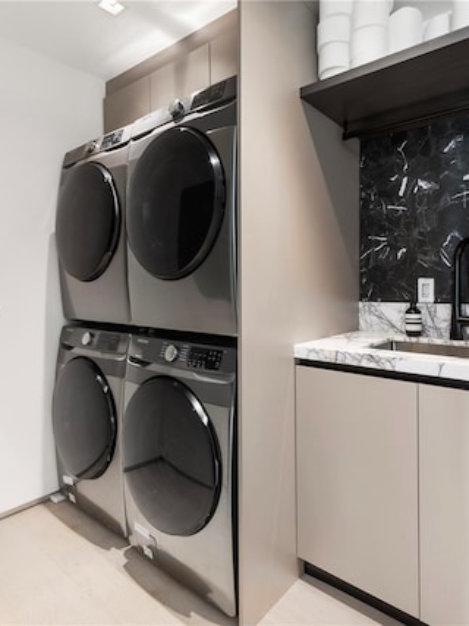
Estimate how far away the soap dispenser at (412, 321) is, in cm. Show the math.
Opposite edges: (413, 302), (413, 336)
Real size ~ 16.1 cm
Apparent size = 336 - 302 = 34 px
Focal length ~ 420 px
Distance from the camera = focal length * real size / apparent size = 420 * 16.1 / 34 = 198.9 cm
